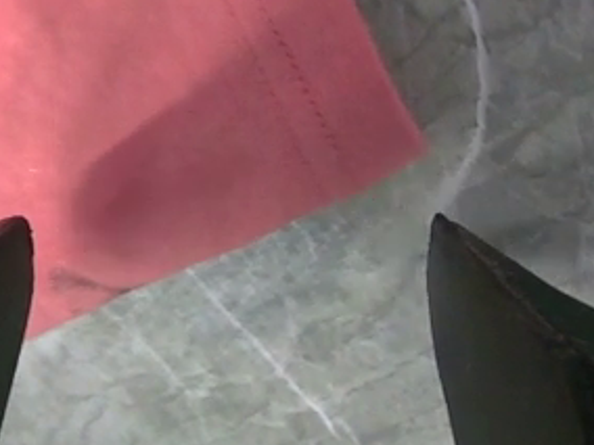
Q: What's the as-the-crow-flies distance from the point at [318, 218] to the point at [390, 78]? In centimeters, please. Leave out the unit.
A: 3.2
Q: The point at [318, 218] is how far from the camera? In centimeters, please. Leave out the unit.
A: 15.8
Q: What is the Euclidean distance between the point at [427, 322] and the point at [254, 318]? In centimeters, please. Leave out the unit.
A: 3.5
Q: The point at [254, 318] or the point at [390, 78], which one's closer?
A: point at [390, 78]
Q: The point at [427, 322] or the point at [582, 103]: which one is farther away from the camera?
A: point at [427, 322]
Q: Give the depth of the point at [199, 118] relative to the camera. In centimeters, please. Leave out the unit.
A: 15.2
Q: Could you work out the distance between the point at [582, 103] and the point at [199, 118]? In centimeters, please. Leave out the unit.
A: 6.7
